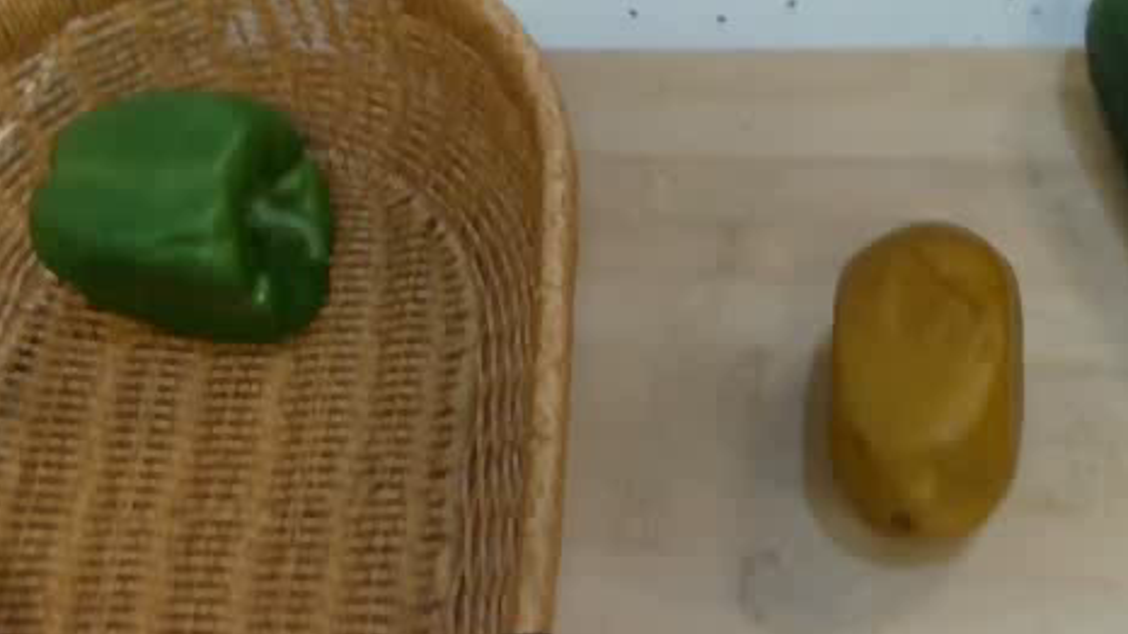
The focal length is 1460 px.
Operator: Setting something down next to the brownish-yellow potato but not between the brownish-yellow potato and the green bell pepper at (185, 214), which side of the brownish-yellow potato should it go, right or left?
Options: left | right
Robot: right
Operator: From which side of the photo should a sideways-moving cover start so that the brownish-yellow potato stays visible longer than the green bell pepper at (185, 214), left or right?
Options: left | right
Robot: left
